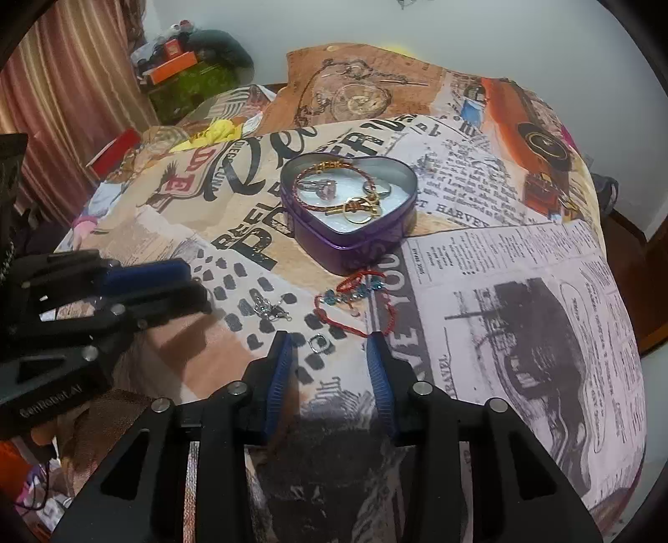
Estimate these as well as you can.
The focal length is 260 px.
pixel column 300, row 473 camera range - 83 mm
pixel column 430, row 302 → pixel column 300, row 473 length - 115 mm
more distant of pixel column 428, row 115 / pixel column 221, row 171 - pixel column 428, row 115
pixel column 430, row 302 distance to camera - 144 mm
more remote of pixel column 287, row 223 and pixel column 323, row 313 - pixel column 287, row 223
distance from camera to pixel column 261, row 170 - 272 mm
